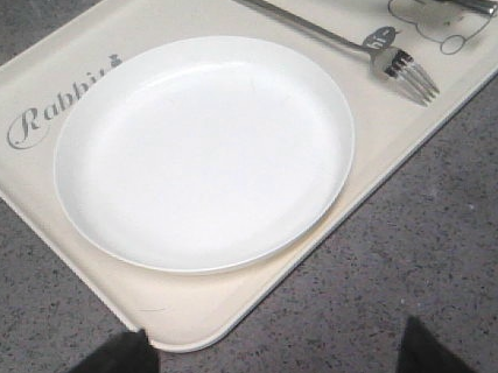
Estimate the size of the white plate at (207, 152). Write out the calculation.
Real span ~ 18.2 cm
Edges: (56, 154), (352, 154)
Span in the image = 352 - 56 = 296 px
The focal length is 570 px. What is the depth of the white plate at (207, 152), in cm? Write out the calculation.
Depth = focal length * real span / span in the image = 570 * 18.2 / 296 = 35.0 cm
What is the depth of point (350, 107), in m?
0.377
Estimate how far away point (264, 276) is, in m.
0.317
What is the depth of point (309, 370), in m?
0.293
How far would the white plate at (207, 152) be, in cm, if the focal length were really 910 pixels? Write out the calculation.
Depth = focal length * real span / span in the image = 910 * 18.2 / 296 = 56.0 cm
